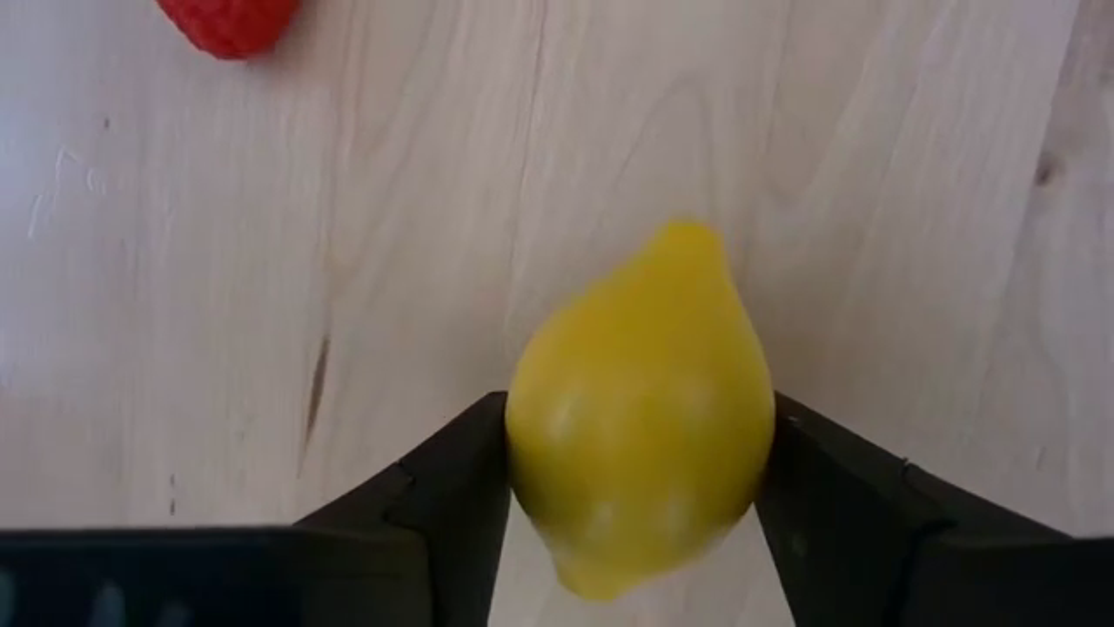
<question>Suppose the lens faces north horizontally: is the small red berry at [234, 26] more to the east or west of the image centre?</question>
<answer>west</answer>
<question>If a cloth is pulled across the picture starting from the left edge, which gets covered first: the yellow toy lemon at [639, 403] or the small red berry at [234, 26]?</question>
<answer>the small red berry</answer>
